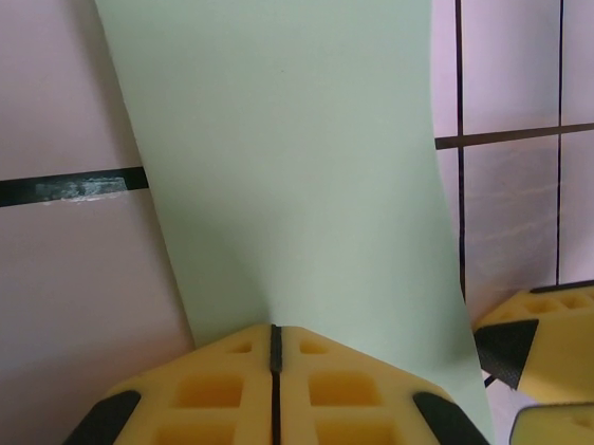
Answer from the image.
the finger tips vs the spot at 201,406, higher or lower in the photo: Higher.
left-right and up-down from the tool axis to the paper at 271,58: Left 1 mm / up 58 mm.
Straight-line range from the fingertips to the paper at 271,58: 64 mm.
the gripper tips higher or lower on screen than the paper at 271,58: Lower.
